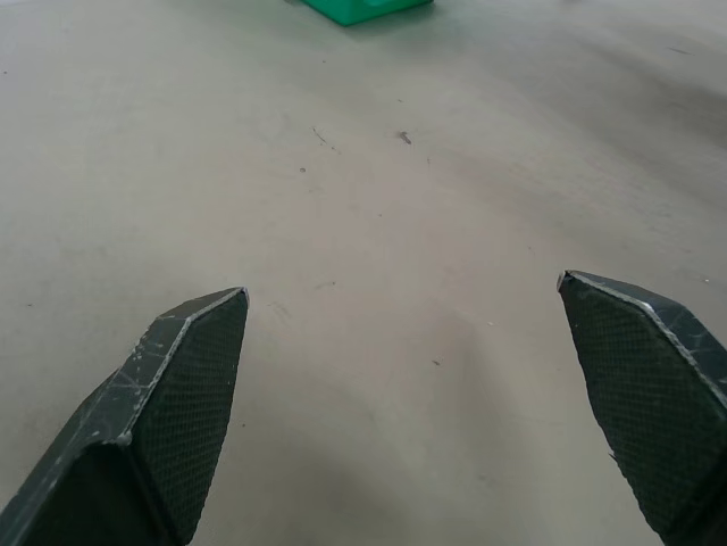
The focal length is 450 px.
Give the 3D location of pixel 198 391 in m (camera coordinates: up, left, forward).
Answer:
(-0.019, 0.027, 0.073)

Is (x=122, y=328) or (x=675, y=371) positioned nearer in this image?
(x=675, y=371)

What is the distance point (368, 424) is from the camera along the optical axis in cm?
11.1

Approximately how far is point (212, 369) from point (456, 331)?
7.6cm

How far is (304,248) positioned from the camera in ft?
0.472

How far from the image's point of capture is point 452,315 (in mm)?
137

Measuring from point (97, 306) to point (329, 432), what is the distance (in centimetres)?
7.1

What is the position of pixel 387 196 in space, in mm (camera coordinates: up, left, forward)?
(29, -9, 167)

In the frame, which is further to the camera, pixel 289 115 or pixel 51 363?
pixel 289 115

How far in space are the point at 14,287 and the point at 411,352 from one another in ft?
0.359

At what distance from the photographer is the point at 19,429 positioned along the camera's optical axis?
98 millimetres

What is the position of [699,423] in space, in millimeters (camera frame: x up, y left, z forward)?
(-21, -46, 60)

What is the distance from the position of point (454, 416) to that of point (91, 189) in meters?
0.132

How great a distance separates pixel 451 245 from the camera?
0.511 ft

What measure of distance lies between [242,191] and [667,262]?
16.1 centimetres

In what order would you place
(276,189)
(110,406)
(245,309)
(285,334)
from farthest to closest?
(276,189)
(285,334)
(245,309)
(110,406)

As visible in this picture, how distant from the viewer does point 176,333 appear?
70 mm

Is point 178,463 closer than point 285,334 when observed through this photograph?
Yes

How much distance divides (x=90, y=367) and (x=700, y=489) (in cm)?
12.4

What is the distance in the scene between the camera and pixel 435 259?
0.150 m

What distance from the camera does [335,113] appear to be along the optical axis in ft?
0.643

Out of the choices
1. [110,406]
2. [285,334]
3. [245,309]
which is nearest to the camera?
[110,406]

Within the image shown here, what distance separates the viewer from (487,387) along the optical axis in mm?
123
